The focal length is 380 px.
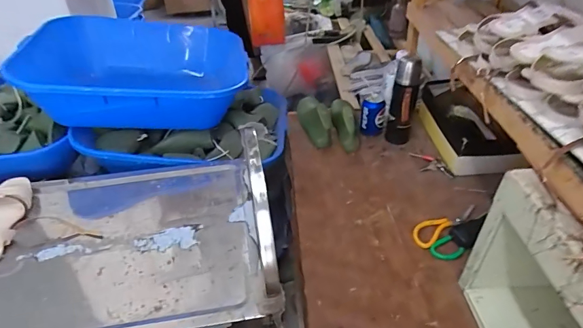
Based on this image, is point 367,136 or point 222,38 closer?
point 367,136

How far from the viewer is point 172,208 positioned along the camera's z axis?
89.2cm

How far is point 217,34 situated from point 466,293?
3.738 ft

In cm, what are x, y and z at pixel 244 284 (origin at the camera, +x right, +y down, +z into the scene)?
(-8.4, 21.7, 69.2)

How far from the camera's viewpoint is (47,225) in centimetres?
83.6

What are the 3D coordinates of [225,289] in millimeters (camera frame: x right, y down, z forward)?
(-119, 227, 691)

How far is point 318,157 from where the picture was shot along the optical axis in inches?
41.71

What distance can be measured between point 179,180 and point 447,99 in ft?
2.684

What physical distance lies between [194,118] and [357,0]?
1.362 metres

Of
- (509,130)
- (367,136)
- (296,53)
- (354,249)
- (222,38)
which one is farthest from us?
(296,53)

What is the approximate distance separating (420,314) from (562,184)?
327mm

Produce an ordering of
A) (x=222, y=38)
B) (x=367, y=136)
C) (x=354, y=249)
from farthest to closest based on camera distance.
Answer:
1. (x=222, y=38)
2. (x=367, y=136)
3. (x=354, y=249)

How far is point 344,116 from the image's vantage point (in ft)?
3.437

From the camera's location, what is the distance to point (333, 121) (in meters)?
1.126

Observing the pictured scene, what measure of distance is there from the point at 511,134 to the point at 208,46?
1.113 m

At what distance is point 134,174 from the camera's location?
0.955 metres

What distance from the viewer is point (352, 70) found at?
4.996 ft

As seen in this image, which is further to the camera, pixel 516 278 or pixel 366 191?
pixel 366 191

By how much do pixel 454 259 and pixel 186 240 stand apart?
1.798 ft

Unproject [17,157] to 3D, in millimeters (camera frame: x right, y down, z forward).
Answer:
(-745, -18, 1048)

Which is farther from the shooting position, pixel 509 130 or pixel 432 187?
pixel 432 187

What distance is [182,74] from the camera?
4.483 feet

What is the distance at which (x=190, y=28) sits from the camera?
1.376 metres
